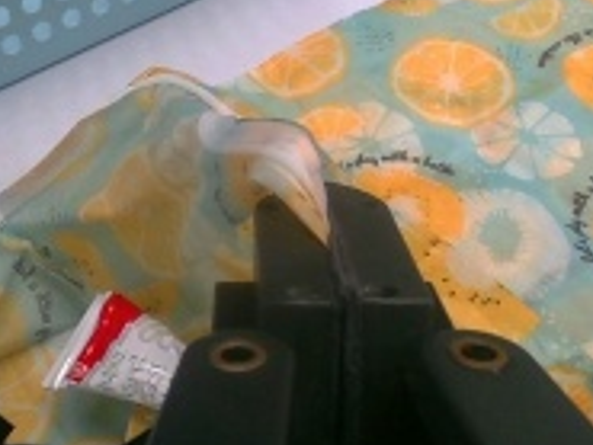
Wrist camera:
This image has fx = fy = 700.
From the look of it, the spot at pixel (578,142) is 11.1 in from the camera.
The distance from the camera to the spot at pixel (376,164) comes out to 11.0 in.
The depth offset of the spot at pixel (350,132) relative to the spot at pixel (584,257) is 1.5 in.
In camera coordinates, the spot at pixel (572,328) has a depth of 9.3 in.
